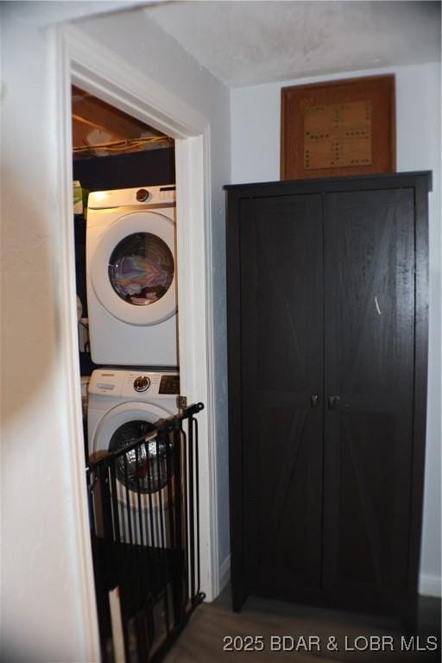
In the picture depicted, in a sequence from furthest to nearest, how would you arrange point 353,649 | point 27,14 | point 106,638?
point 353,649 → point 106,638 → point 27,14

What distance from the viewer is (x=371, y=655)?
203 cm

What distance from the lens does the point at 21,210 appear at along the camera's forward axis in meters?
1.32

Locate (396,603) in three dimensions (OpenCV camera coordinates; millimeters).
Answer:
(714, 1103, 2135)

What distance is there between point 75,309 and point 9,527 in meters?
0.58

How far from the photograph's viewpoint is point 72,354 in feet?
4.77

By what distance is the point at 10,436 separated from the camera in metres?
1.31

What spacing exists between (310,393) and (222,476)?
27.1 inches

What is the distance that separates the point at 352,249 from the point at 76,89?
4.36 ft

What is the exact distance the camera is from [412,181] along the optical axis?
6.58ft

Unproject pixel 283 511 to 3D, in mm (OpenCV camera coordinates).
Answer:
(267, 769, 2246)

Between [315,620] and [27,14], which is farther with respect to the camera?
[315,620]

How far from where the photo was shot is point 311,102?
253 cm

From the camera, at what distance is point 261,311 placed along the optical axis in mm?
2227

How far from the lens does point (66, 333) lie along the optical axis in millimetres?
1431

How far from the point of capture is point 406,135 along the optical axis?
2.42m

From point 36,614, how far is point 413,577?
57.8 inches

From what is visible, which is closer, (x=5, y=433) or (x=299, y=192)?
(x=5, y=433)

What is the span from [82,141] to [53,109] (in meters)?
1.77

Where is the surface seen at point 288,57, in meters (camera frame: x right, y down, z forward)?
(0.29, -1.18, 2.27)

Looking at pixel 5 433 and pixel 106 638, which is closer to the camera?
pixel 5 433

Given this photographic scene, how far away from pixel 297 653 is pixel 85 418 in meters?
1.59

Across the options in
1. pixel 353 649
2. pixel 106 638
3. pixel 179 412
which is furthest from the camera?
pixel 179 412
